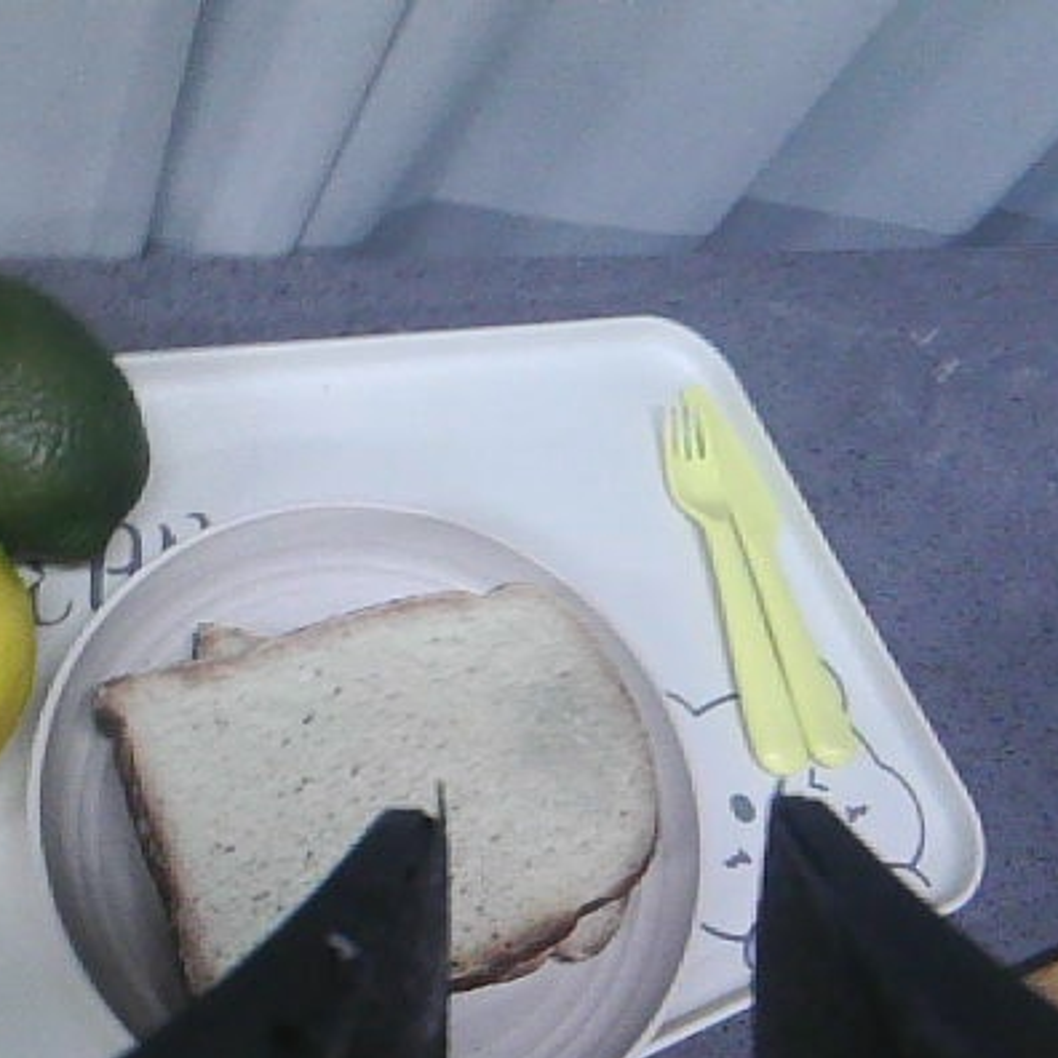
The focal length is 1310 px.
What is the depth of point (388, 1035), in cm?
9.1
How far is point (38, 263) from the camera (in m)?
0.44
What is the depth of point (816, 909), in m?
0.10
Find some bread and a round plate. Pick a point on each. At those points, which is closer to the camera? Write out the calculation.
Bread: pixel (263, 749), depth ≈ 33.8 cm
Round plate: pixel (541, 1040), depth ≈ 38.0 cm
Comparison: 33.8 < 38.0
Closer to the camera: bread
